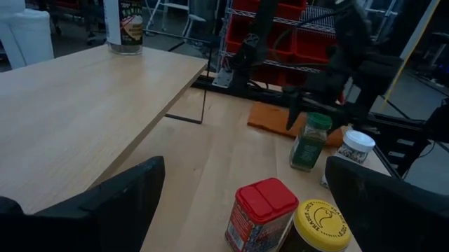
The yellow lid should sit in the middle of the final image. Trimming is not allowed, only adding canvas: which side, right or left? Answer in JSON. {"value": "right"}
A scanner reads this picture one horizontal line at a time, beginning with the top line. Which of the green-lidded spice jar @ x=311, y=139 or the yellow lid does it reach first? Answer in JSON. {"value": "the green-lidded spice jar"}
